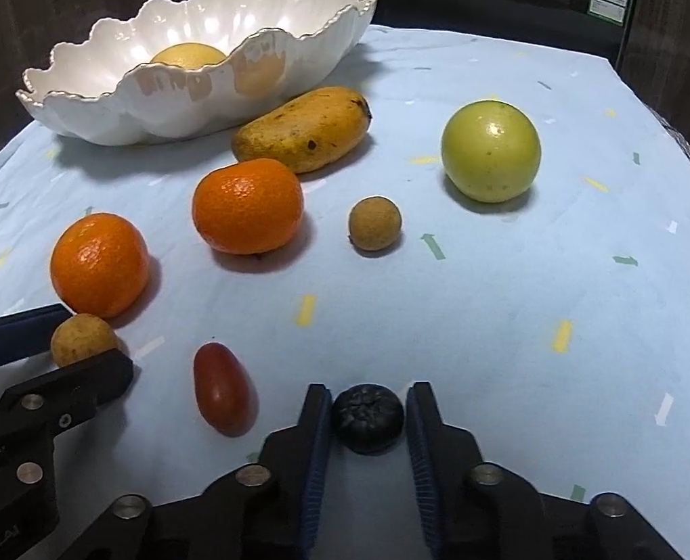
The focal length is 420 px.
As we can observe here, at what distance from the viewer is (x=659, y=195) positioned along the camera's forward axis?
0.187 metres

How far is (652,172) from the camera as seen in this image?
0.663ft

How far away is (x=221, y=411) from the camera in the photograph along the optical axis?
0.118m

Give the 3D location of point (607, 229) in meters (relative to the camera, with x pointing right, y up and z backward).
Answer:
(0.126, 0.025, -0.172)

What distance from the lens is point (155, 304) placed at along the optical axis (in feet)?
0.528

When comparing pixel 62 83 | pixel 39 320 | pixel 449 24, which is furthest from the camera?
pixel 449 24

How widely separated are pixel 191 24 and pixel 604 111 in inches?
15.33

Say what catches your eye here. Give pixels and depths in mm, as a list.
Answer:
- dark berry (367,418): 112 mm

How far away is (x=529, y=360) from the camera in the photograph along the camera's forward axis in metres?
0.133

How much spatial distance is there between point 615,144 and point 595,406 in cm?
19.6

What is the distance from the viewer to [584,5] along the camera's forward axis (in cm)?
34.5

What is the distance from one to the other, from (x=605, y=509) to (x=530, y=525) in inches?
0.68

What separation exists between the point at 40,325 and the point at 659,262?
270mm

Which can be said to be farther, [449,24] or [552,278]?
[449,24]

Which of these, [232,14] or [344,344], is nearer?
[344,344]

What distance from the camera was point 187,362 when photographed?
0.142m

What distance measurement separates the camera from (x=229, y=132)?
9.89 inches

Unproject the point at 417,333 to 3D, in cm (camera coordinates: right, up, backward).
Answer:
(2.5, -1.9, -14.5)
